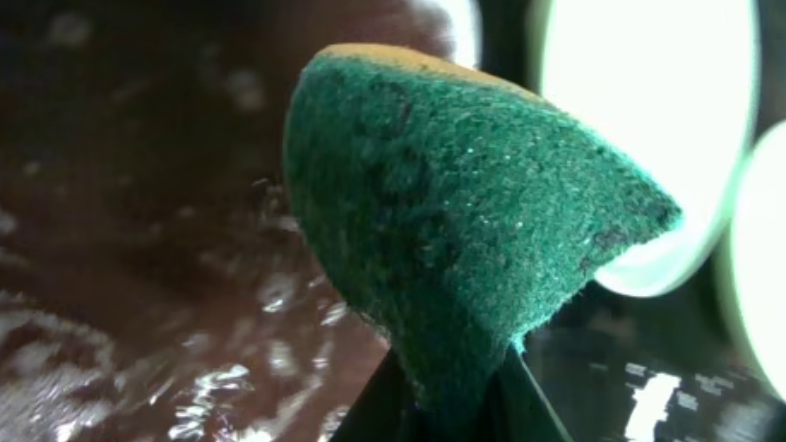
Q: Would the brown liquid lead if the green sponge and the brown liquid got reeled in toward the camera together?
A: no
Q: In a 1x2 grid whose cells are indexed by increasing x, which cell contains the brown liquid, column 0 or column 1?
A: column 0
Q: Which arrow key, right or left, moves a cursor on this image from the green sponge toward the brown liquid?
A: left
Q: A rangefinder aimed at the brown liquid accidentally measured the green sponge instead. Is the resulting reading for the brown liquid too high or too low?
A: too low
